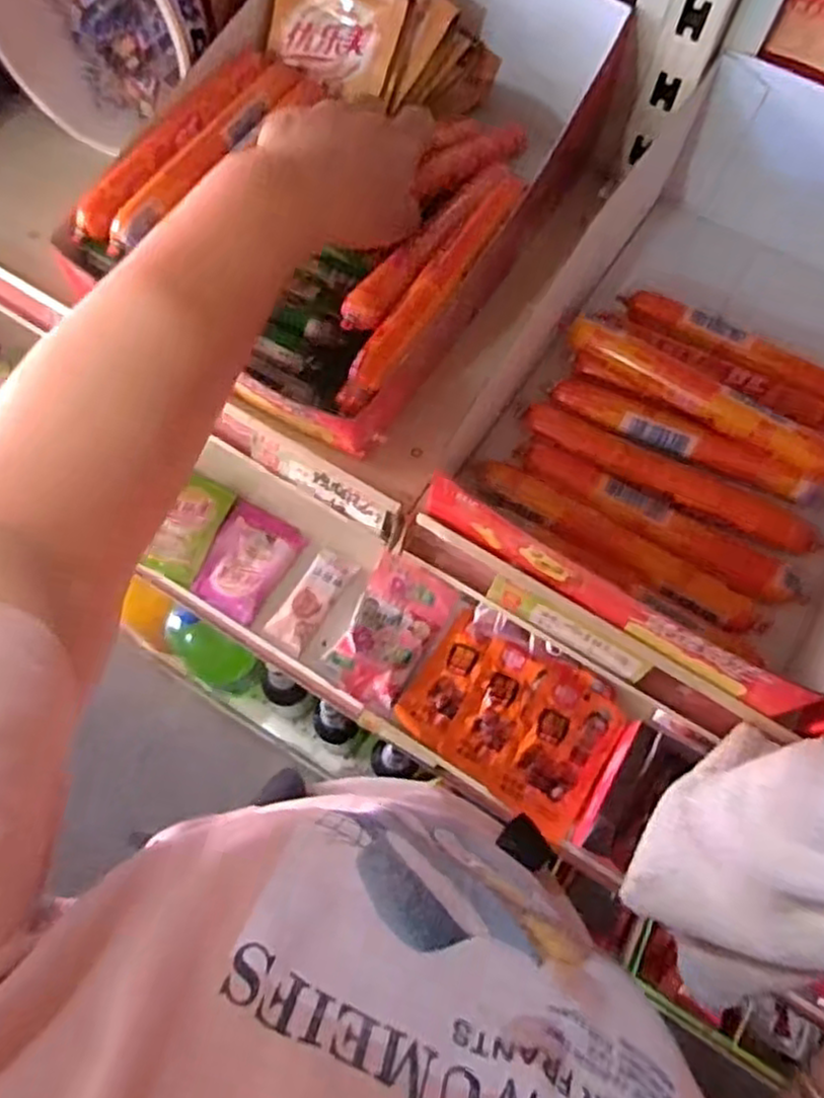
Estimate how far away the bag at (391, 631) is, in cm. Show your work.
Edges: (429, 570), (347, 693)
Physical span ≈ 15.2 cm
Span in the image = √((429 − 347)² + (693 − 570)²) = 148 px
Focal length ≈ 740 px
Depth = focal length × physical span / span in the image = 740 × 15.2 / 148 = 76.0 cm
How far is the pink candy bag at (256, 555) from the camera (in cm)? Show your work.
Edges: (276, 516), (214, 608)
Physical span ≈ 11.9 cm
Span in the image = √((276 − 214)² + (608 − 516)²) = 111 px
Depth = focal length × physical span / span in the image = 740 × 11.9 / 111 = 79.3 cm
